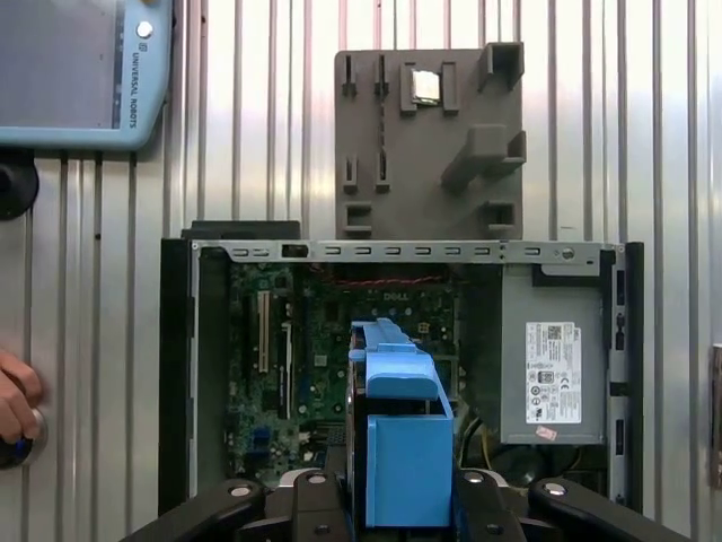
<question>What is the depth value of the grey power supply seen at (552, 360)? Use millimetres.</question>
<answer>Around 343mm.</answer>
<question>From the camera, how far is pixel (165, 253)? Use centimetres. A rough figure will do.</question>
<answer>Around 33cm.</answer>
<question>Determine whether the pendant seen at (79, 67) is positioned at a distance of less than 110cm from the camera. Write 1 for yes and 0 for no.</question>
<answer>1</answer>
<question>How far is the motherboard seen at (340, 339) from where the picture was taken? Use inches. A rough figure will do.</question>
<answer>Around 19in.</answer>
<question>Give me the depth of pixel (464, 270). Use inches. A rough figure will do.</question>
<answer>Around 18in.</answer>
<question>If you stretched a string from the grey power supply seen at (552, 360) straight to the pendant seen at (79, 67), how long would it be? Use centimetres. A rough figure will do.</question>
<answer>Around 56cm.</answer>
